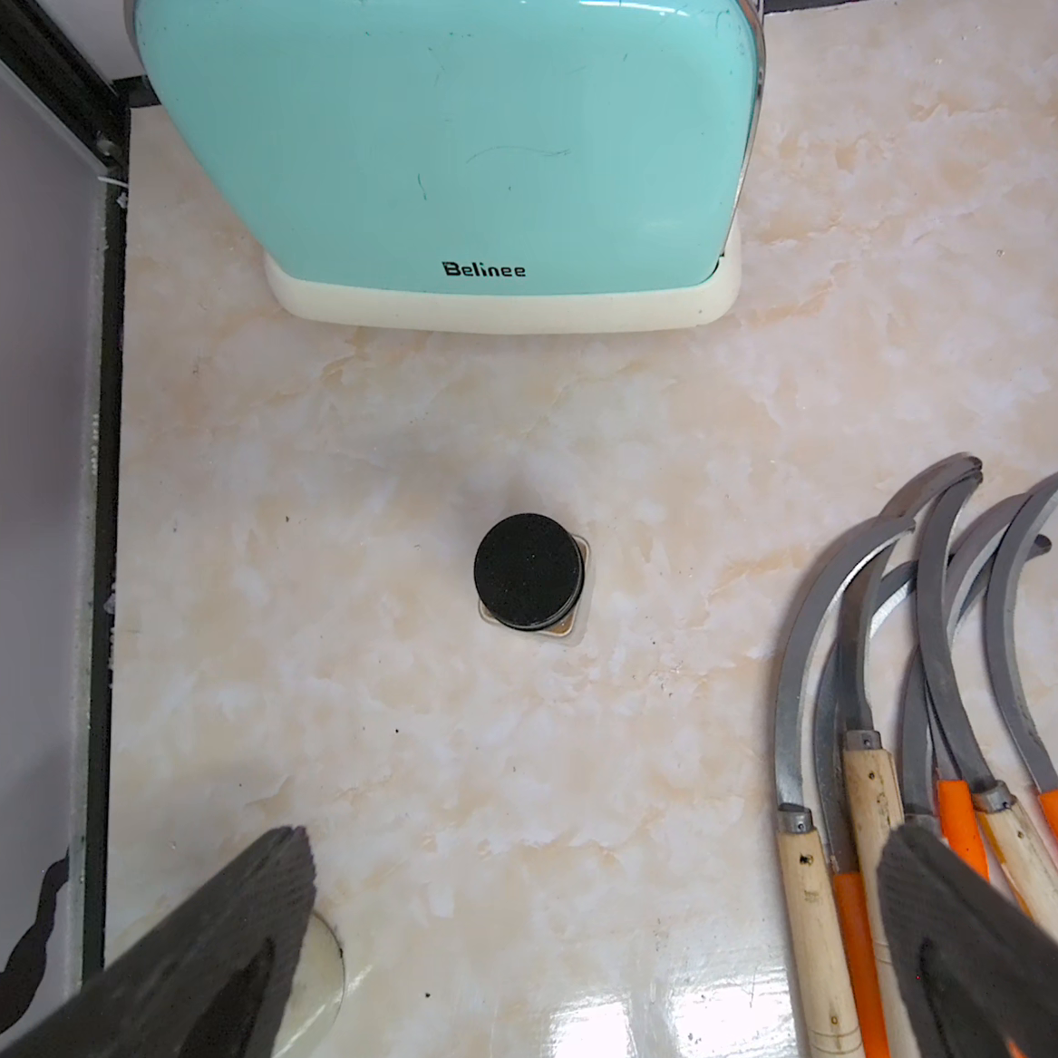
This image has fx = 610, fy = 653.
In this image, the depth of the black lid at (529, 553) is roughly 235 mm.
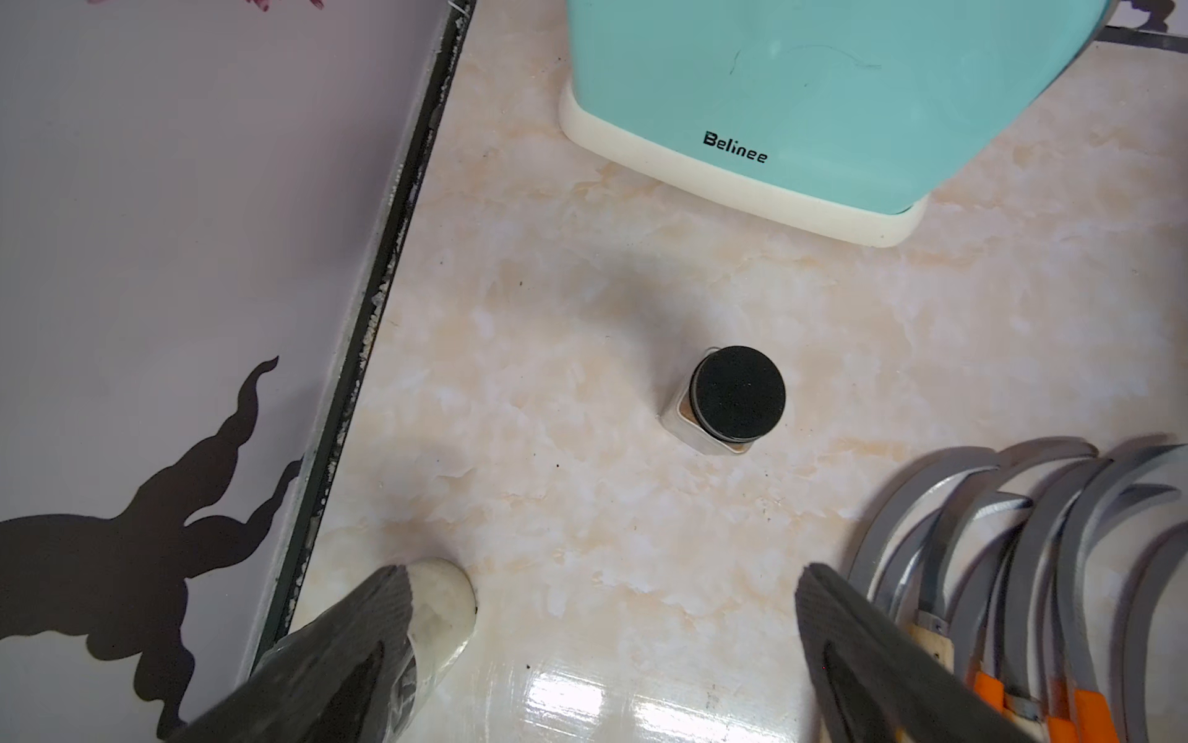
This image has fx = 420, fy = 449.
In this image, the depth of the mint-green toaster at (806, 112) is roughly 228 mm.
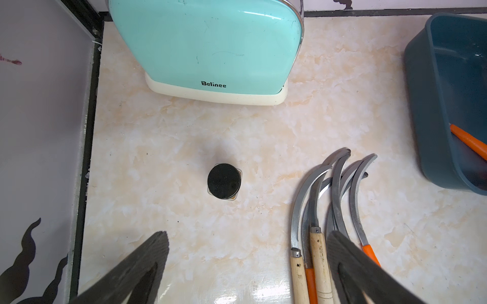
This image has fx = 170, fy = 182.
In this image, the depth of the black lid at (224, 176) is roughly 215 mm.
